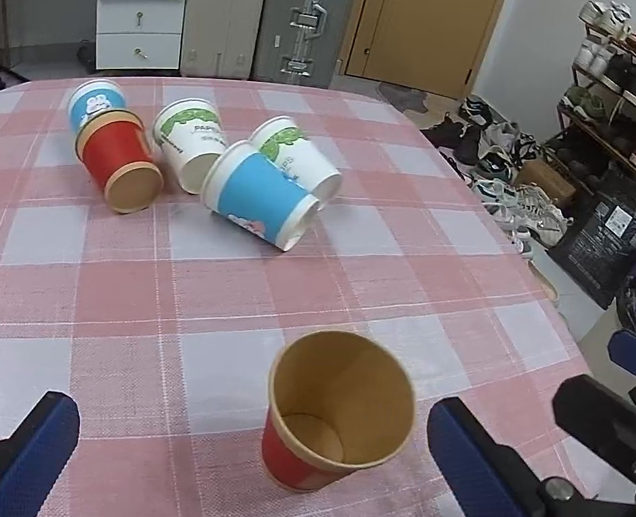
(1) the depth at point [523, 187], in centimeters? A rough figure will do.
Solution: Close to 175cm.
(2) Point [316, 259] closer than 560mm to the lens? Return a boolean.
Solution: true
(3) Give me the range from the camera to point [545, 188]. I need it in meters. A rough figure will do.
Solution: Point [545, 188] sits about 1.74m away.
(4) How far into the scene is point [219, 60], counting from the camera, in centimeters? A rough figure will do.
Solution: 164cm or so.
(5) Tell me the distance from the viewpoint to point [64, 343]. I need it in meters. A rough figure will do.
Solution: About 0.26m.
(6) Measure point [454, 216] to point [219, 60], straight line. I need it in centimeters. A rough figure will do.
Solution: I'd say 148cm.
